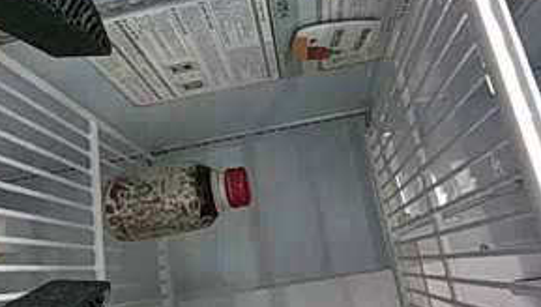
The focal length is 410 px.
[request] Can you estimate how far the red-capped bottle at (161, 203) is from the spot at pixel (476, 145), in cm?
[reply] 24.6
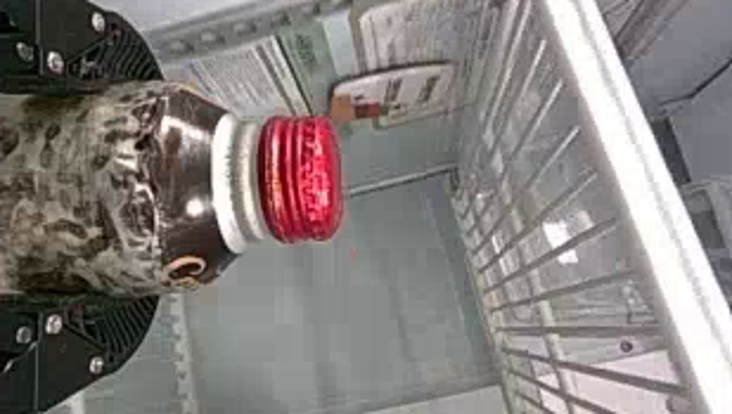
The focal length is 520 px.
[request] Can you estimate how far the spot at pixel (275, 83) is from the red-capped bottle at (58, 192), in cm?
[reply] 15.3
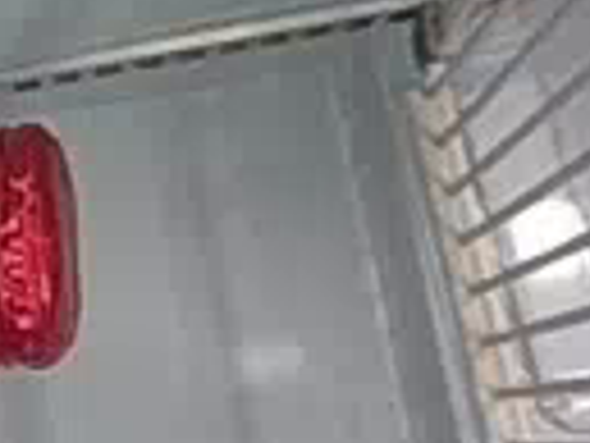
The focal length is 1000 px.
[request] Can you estimate how far the spot at pixel (130, 6) is from the spot at pixel (496, 221), in cm?
[reply] 12.4
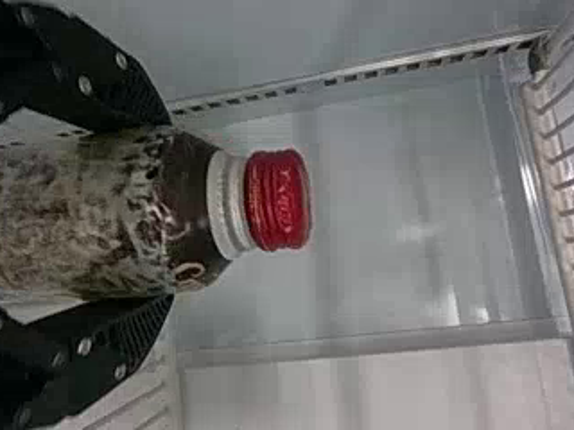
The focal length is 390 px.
[request] Can you estimate how far the spot at pixel (522, 232) is from the red-capped bottle at (70, 210), in cm?
[reply] 26.9
